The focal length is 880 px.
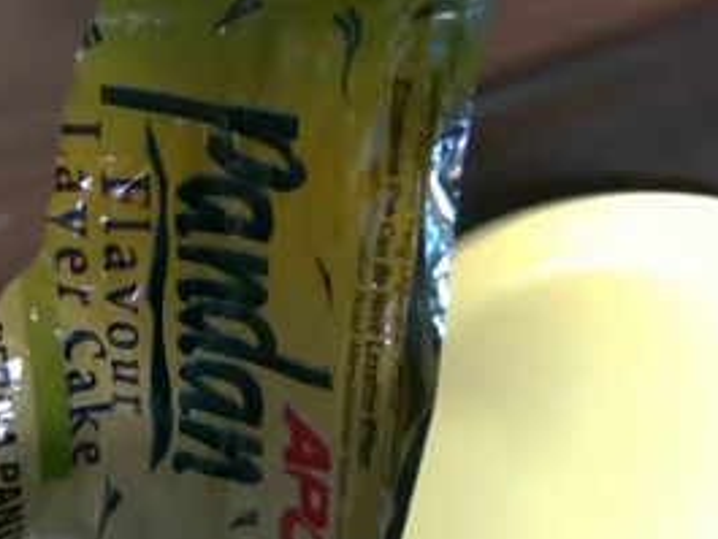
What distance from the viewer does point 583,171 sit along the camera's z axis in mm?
260

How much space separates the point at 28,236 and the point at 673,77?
20.1cm

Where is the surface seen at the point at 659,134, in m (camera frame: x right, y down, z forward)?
(0.087, -0.039, 0.261)

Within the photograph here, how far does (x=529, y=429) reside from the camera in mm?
235

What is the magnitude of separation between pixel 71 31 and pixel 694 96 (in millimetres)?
197

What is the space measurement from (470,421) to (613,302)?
0.050 metres

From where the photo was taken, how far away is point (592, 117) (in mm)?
265

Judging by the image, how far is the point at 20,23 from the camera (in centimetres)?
30.0

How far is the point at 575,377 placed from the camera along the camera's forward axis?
0.236 m

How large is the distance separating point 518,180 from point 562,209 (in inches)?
1.20

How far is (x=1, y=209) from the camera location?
0.279 meters

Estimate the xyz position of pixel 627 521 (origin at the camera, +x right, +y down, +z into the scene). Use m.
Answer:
(0.070, 0.066, 0.227)

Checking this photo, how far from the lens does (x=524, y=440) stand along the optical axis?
0.234m

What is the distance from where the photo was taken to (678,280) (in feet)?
0.774

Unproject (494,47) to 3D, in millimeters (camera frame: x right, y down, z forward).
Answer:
(41, -67, 277)

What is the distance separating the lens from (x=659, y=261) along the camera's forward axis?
236mm
